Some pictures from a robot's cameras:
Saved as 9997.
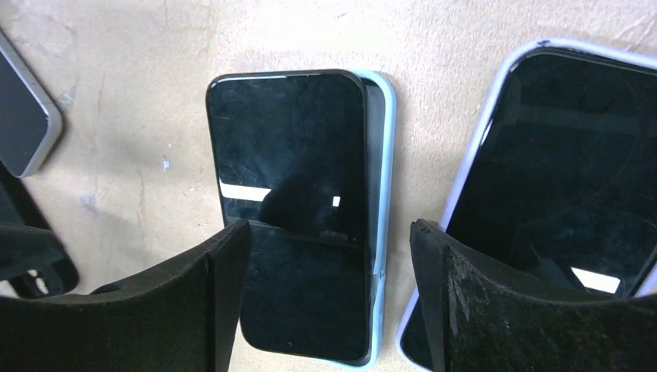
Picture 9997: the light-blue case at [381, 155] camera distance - 14 centimeters
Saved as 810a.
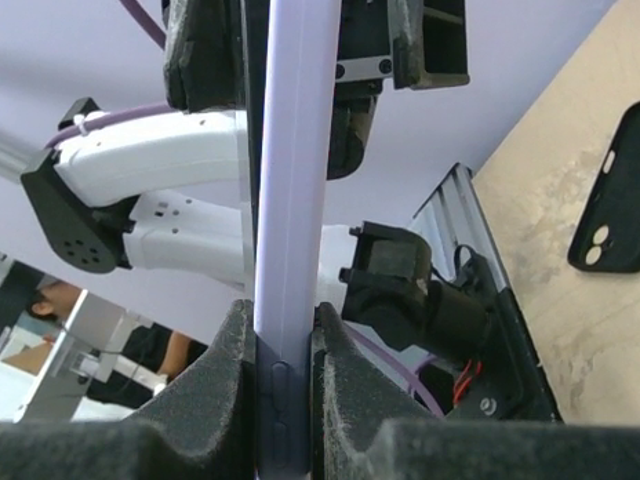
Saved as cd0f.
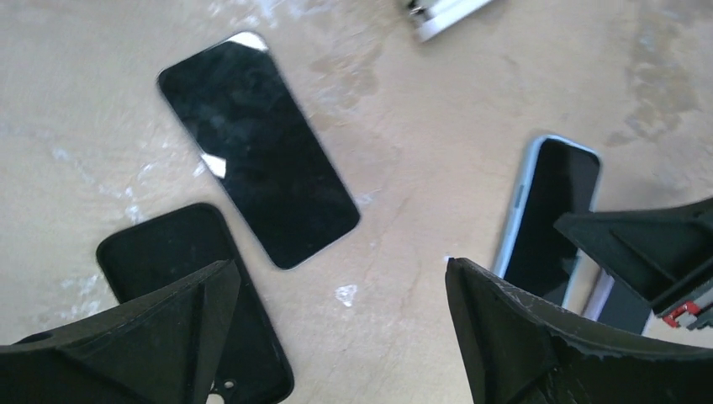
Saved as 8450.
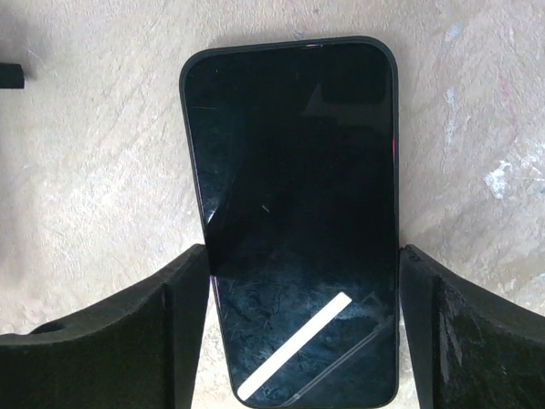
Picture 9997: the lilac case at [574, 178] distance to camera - 12 centimeters
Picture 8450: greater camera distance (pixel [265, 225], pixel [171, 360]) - Pixel [265, 225]
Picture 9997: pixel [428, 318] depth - 12 centimeters
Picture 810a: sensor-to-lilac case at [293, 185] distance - 11 centimeters
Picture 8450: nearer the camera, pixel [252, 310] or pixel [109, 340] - Pixel [109, 340]
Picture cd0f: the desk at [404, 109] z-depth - 26 centimeters
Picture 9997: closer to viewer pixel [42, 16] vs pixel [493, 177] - Pixel [493, 177]
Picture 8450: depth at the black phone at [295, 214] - 14 centimeters
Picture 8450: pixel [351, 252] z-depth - 14 centimeters
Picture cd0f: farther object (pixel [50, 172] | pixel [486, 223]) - Pixel [486, 223]
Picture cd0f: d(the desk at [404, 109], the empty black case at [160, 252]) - 19 centimeters
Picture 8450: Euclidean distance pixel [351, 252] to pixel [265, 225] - 3 centimeters
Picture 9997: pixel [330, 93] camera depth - 13 centimeters
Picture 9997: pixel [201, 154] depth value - 19 centimeters
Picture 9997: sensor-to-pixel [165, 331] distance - 7 centimeters
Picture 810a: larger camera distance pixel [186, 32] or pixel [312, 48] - Pixel [186, 32]
